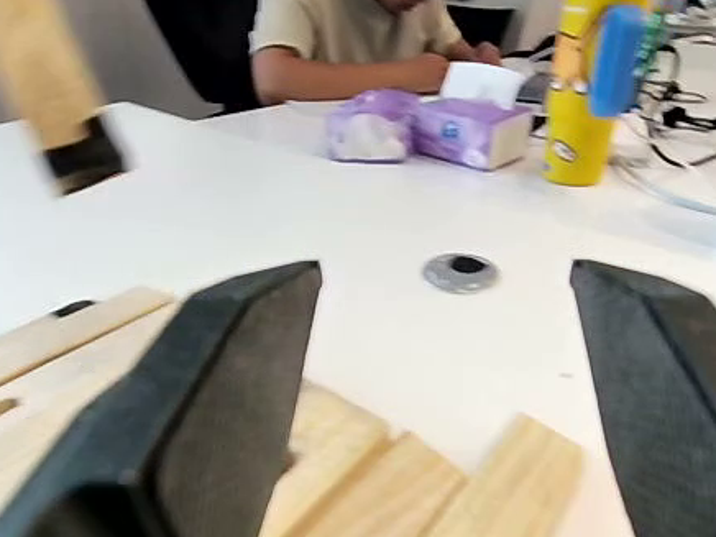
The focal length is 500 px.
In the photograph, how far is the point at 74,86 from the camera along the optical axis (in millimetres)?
197

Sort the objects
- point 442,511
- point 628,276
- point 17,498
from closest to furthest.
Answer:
point 17,498, point 628,276, point 442,511

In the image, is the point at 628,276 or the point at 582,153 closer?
the point at 628,276

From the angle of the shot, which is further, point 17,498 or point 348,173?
point 348,173

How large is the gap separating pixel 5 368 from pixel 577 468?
0.277 metres

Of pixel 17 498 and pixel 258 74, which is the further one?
pixel 258 74

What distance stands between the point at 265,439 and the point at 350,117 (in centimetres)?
56.7

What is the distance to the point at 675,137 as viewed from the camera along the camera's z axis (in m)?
0.666

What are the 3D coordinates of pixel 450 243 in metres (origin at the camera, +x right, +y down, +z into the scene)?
(0.078, -0.021, 0.411)

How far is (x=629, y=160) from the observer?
574mm

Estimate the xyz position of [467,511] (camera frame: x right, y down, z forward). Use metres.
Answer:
(0.039, 0.087, 0.177)

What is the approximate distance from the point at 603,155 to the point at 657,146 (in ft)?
0.610

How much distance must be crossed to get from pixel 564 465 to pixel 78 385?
0.734 ft

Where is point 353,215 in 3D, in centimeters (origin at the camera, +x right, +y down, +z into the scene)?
(-0.3, -5.0, 47.1)

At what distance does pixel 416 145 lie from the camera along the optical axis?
63.4 cm

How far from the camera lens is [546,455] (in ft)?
0.631

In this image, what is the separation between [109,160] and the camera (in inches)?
7.89

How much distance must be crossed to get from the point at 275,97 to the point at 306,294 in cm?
91.1

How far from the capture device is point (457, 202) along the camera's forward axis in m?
0.493

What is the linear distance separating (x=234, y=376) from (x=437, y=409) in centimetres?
19.6

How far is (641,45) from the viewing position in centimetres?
40.4

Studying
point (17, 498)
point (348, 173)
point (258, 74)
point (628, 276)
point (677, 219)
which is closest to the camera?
point (17, 498)

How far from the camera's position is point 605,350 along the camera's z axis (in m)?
0.082
